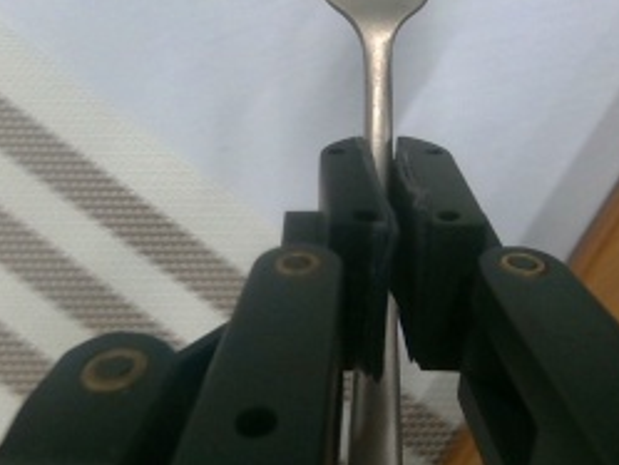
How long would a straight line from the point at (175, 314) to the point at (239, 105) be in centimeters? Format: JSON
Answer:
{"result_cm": 5.7}
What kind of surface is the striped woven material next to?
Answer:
The striped woven material is next to a plain white surface.
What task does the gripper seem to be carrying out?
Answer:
It seems to be picking up or placing a metal utensil.
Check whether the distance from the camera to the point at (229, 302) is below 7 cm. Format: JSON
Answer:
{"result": false}
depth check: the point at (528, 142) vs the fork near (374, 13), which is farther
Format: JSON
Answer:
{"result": "point at (528, 142)"}
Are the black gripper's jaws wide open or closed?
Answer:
Closed
